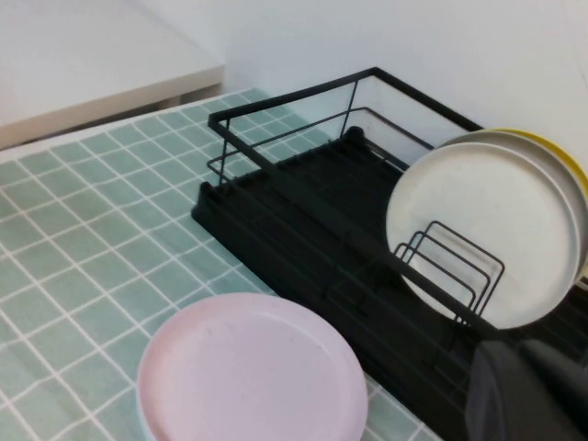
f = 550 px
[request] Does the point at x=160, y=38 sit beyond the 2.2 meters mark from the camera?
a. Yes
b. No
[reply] b. No
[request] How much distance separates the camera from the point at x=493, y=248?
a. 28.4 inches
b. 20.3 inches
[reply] b. 20.3 inches
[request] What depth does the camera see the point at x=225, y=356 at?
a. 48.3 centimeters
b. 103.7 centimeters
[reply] a. 48.3 centimeters
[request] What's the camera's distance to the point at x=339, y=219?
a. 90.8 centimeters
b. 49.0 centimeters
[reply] b. 49.0 centimeters
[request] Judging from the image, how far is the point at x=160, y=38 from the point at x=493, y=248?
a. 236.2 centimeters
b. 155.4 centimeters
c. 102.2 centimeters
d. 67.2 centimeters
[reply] d. 67.2 centimeters
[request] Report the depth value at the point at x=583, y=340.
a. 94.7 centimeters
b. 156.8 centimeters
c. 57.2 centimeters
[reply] c. 57.2 centimeters
